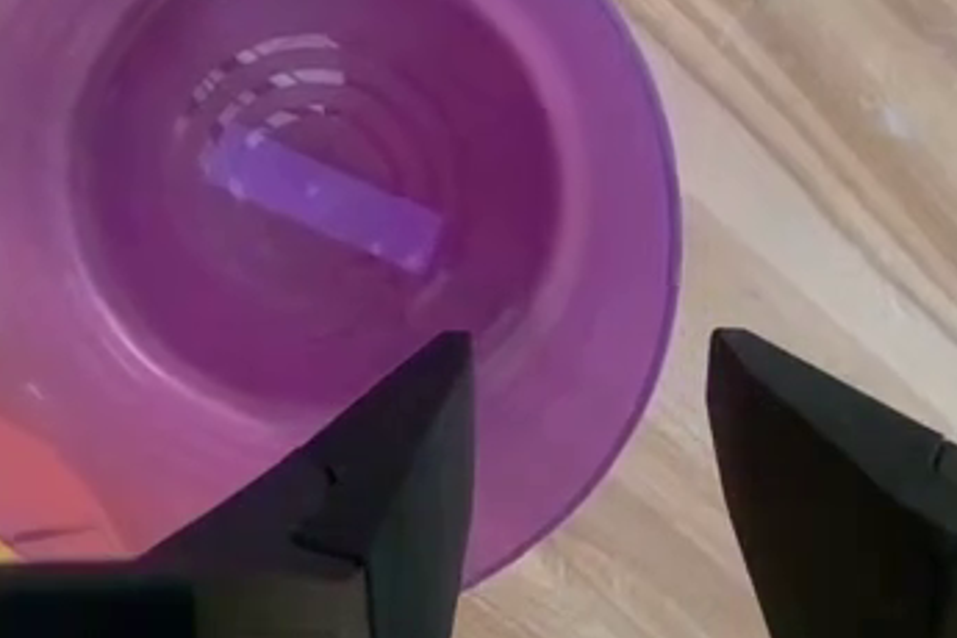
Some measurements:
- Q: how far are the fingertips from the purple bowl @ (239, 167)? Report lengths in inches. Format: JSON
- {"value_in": 3.6}
